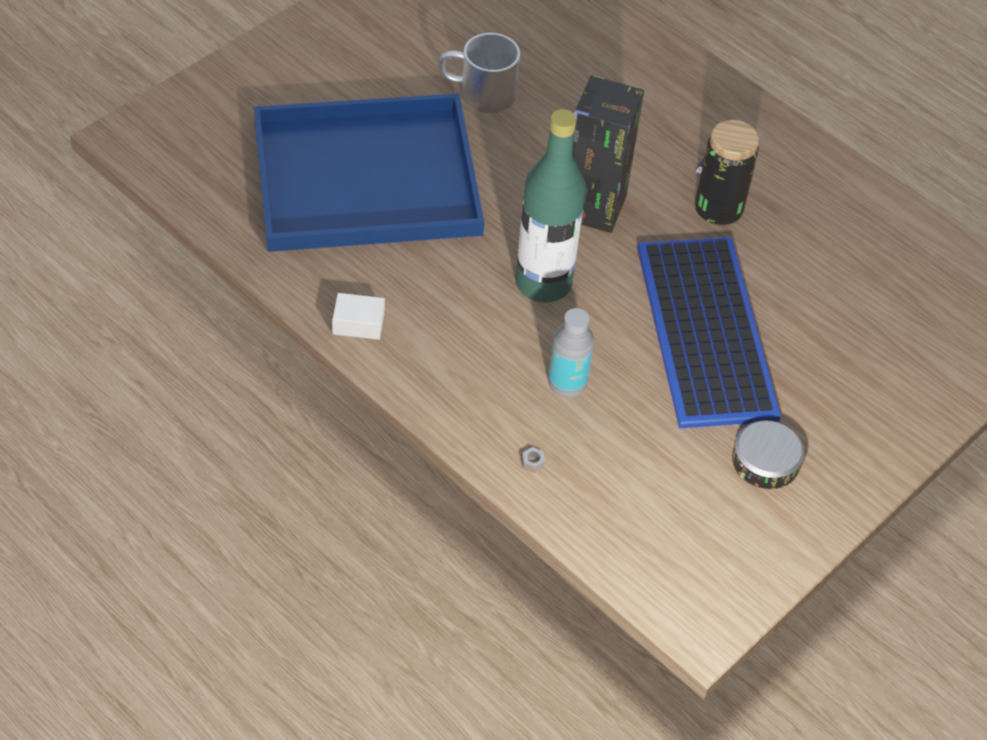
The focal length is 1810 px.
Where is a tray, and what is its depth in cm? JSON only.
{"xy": [366, 172], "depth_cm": 250.4}
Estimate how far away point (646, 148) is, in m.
2.57
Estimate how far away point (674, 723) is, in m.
2.73
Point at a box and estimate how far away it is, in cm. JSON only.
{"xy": [605, 147], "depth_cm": 234.4}
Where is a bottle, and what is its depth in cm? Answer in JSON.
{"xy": [551, 217], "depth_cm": 225.3}
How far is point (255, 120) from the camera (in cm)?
251.8
